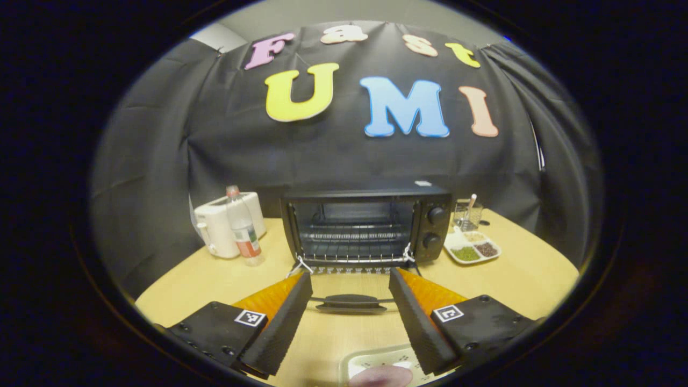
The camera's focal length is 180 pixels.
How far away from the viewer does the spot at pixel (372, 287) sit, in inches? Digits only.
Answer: 12.7
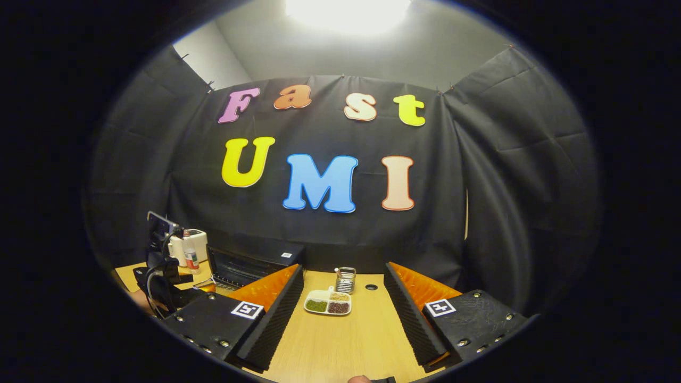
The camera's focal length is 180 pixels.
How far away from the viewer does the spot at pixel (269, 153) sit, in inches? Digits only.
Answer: 31.4
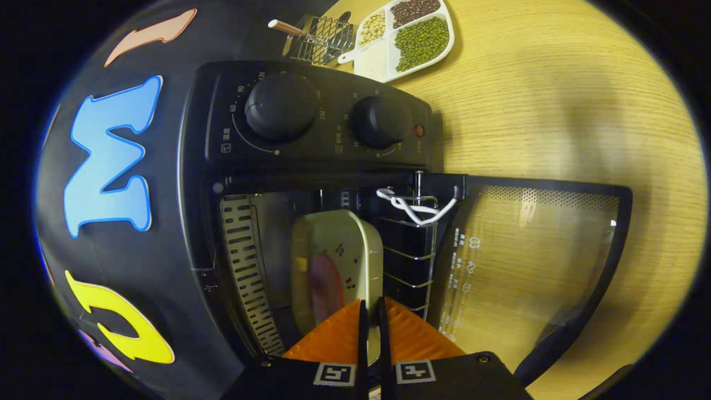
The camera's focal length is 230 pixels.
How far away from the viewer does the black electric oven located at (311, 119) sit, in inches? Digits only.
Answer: 4.2
